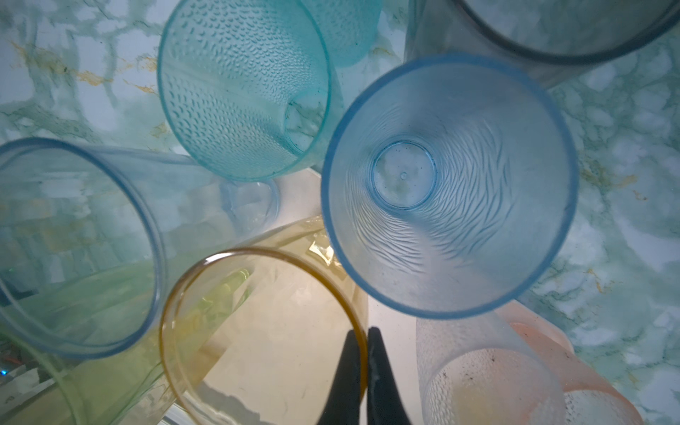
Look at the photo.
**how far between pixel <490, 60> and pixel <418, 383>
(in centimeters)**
The distance is about 27.6 centimeters.

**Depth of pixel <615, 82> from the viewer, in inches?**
Around 7.5 inches.

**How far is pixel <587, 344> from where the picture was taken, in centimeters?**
22.7 centimeters from the camera.

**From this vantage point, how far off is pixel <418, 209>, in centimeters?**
21.2 centimeters.

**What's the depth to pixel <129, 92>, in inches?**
I'd estimate 8.9 inches.

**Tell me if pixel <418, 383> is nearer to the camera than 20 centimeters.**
no

